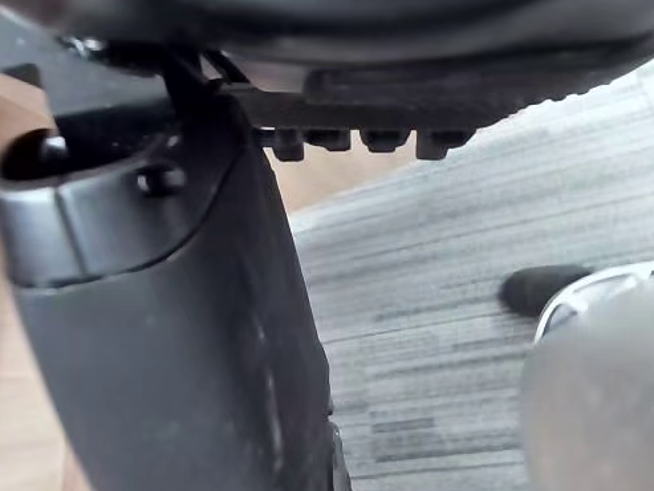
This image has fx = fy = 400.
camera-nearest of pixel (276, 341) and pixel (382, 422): Pixel (276, 341).
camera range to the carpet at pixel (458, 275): 22.7 inches.
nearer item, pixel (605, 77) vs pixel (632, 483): Pixel (605, 77).
